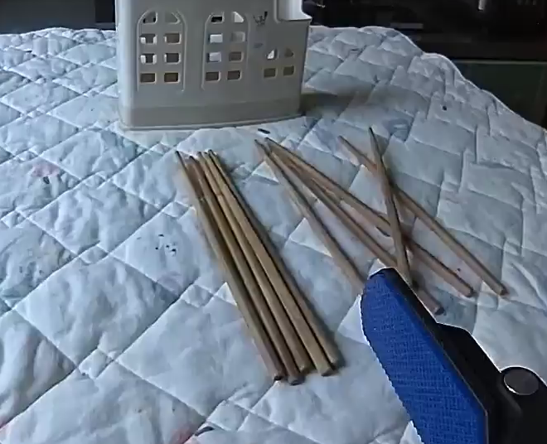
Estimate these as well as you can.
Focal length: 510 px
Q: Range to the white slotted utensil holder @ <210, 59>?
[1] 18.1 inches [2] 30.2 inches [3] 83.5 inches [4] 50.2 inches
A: [1] 18.1 inches
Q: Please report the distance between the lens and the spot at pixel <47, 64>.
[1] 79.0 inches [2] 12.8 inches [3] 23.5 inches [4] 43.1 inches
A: [3] 23.5 inches
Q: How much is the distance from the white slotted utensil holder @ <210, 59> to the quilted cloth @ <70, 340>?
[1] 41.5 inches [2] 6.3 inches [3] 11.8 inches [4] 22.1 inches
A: [3] 11.8 inches
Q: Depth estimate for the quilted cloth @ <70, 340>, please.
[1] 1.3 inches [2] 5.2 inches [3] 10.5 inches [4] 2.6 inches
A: [3] 10.5 inches
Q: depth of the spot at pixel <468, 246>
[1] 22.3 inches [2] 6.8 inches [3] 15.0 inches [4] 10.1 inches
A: [3] 15.0 inches
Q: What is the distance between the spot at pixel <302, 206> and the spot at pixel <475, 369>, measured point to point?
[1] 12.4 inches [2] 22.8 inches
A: [1] 12.4 inches
